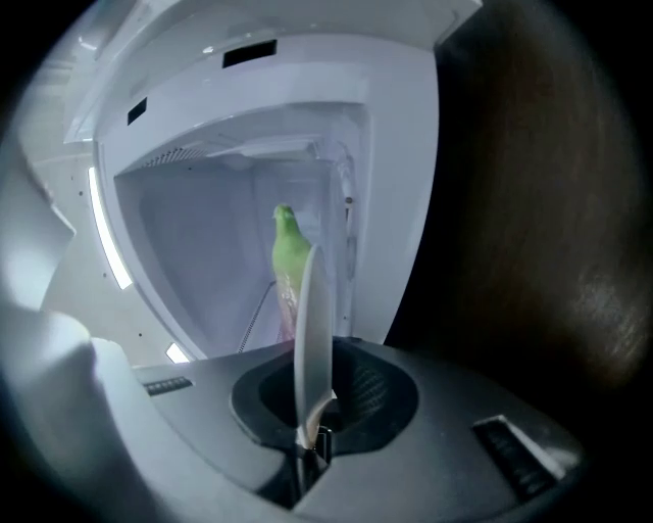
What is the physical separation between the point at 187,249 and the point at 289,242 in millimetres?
131

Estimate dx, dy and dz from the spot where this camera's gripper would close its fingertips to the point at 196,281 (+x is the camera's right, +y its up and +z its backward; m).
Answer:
(-0.147, 0.026, -0.041)

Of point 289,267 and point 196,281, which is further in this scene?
point 196,281

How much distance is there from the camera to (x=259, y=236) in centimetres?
33.4

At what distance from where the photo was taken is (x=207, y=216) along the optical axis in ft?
0.545

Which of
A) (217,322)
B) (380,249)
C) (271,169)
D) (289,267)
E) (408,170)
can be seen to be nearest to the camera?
(408,170)

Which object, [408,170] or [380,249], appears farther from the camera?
[380,249]

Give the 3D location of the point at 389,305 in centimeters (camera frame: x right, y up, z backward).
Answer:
(4.1, -3.2, -9.7)

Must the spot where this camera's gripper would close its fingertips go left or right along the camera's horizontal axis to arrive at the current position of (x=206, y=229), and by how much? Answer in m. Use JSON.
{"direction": "left", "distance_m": 0.148}

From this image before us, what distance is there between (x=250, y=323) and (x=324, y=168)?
0.338 meters

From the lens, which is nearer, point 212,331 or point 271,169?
point 212,331

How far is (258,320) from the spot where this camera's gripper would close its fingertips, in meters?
0.231

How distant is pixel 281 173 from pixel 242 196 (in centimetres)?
9.2

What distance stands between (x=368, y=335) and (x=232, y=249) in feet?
0.771

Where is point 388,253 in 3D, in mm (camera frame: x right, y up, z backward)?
(32, 2, -78)

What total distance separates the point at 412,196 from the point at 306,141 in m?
0.094

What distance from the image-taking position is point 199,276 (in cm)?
15.4

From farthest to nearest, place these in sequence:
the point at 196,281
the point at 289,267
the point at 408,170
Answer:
the point at 196,281, the point at 289,267, the point at 408,170

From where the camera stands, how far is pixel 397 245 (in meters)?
0.075

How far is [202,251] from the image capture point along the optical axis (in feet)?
0.526

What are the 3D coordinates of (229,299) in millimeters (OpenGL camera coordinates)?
(-156, -65, -215)

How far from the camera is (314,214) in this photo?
13.20 inches

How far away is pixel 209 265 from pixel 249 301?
0.432ft

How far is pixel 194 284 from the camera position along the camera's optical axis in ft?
0.473

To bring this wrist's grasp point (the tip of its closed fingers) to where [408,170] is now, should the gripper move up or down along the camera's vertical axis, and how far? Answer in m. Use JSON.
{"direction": "up", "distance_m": 0.091}

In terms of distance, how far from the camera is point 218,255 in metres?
0.194

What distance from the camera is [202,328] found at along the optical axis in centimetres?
14.9
